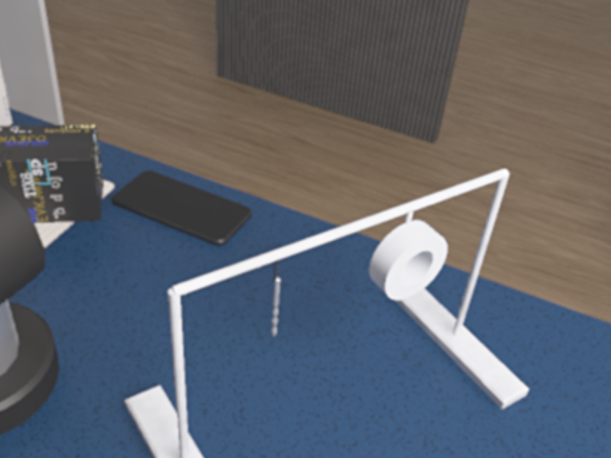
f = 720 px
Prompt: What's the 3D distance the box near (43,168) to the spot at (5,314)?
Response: roughly 213 millimeters

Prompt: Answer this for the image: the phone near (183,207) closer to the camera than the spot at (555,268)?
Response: yes

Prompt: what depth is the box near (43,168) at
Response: Roughly 715 millimeters from the viewpoint.

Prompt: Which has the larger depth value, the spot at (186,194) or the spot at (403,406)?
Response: That would be the spot at (186,194).

